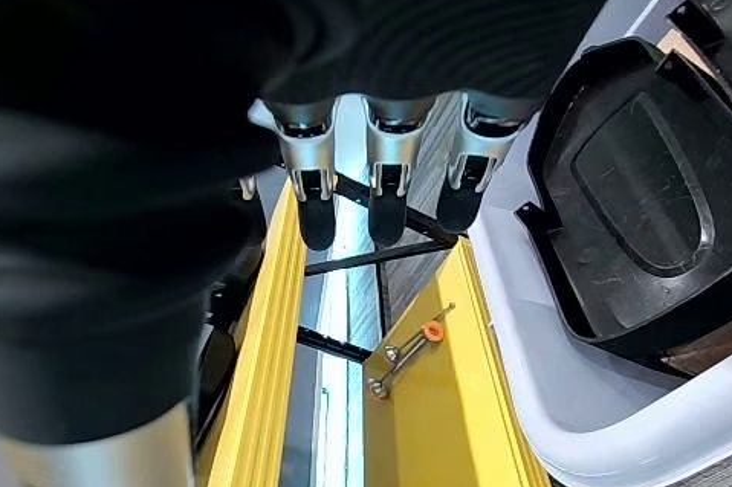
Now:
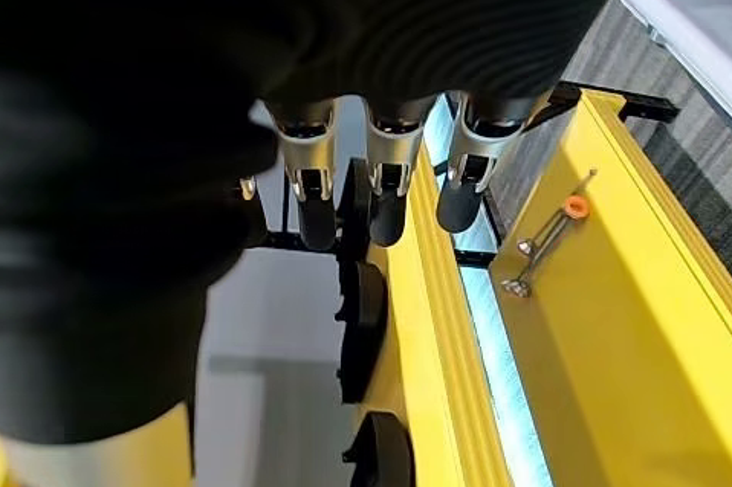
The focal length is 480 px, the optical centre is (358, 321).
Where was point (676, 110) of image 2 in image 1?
hidden
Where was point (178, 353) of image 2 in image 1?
on the gripper
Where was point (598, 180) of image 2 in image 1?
[453, 314]
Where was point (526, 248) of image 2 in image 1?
[392, 354]
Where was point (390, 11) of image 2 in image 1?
on the gripper
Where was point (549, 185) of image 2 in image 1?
[419, 306]
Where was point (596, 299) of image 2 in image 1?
[433, 417]
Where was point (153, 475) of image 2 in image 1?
on the gripper
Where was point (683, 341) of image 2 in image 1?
[485, 472]
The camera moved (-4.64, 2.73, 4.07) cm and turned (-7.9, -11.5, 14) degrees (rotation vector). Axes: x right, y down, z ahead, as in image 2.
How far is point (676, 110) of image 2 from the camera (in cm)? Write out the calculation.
Same point in image 1: hidden, so can't triangulate
Depth by eye ~ 76.5 cm
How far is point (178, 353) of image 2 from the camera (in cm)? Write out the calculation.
Same point in image 1: it moves with the camera, so can't triangulate
Depth by eye ~ 6.3 cm
